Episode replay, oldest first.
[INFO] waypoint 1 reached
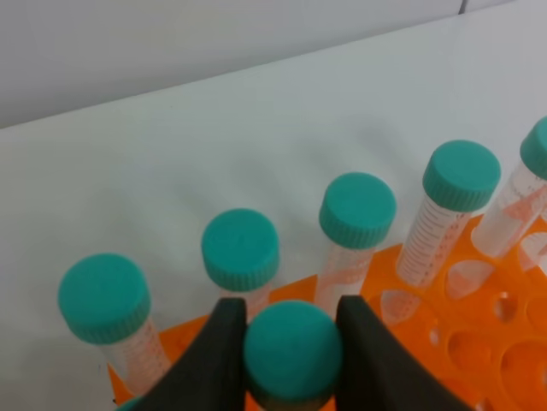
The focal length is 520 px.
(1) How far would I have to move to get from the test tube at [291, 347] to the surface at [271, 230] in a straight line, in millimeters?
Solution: 35
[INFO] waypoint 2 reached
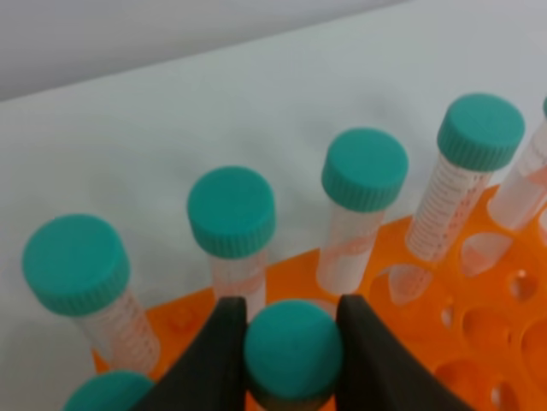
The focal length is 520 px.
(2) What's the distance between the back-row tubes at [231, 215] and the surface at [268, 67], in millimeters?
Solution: 214
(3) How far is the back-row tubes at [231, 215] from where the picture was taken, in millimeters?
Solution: 111
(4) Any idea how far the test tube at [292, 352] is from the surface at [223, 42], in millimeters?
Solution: 272
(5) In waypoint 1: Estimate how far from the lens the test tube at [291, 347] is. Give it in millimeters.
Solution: 104
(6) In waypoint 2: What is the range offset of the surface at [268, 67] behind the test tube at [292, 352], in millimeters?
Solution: 205
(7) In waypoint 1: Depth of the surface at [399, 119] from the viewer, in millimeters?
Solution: 317
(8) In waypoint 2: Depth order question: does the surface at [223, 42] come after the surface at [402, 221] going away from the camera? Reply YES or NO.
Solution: YES
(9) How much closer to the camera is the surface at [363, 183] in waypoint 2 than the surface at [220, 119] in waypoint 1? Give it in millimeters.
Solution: 194
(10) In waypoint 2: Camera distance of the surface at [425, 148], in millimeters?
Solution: 276
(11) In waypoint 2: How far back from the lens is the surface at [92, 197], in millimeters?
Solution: 254
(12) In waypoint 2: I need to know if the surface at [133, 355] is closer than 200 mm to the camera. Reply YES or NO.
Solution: YES
